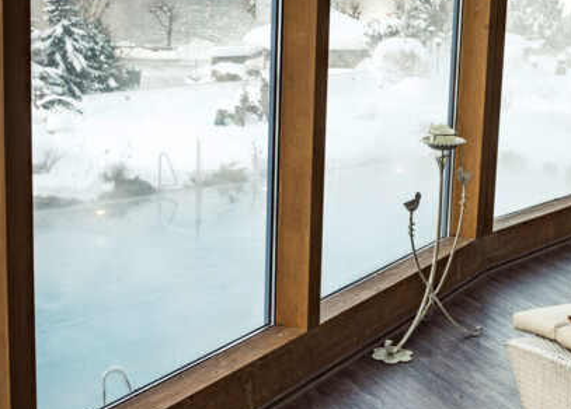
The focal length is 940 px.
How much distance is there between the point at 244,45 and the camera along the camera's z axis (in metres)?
3.31

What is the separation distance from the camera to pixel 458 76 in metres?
4.61

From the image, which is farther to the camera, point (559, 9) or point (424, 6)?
point (559, 9)

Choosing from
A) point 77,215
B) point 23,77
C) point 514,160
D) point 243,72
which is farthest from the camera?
point 514,160

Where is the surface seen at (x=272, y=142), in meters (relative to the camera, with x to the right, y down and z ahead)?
(-0.05, -0.24, 3.50)

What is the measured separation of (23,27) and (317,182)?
1.46 meters

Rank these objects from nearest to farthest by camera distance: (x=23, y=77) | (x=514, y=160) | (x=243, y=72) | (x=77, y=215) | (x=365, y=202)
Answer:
(x=23, y=77) → (x=77, y=215) → (x=243, y=72) → (x=365, y=202) → (x=514, y=160)

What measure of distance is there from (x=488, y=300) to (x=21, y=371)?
2630mm

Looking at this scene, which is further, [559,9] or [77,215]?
[559,9]

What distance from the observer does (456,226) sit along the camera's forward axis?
15.6 feet

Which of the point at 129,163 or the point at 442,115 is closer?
the point at 129,163

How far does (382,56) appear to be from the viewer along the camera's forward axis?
4.05m

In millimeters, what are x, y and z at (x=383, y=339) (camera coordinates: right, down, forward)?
(423, 575, 4063)

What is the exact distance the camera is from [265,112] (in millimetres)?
3449

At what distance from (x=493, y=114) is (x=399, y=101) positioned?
2.33 ft

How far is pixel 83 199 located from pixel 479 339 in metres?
2.00

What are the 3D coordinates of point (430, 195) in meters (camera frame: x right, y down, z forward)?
(0.70, -0.05, 4.49)

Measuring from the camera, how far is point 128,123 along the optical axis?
292 centimetres

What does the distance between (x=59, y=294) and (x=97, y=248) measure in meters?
0.18

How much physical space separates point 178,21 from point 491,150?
2.23 metres

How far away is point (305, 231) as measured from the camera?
11.6 feet

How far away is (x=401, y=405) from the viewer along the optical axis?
3520mm

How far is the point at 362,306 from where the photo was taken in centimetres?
392
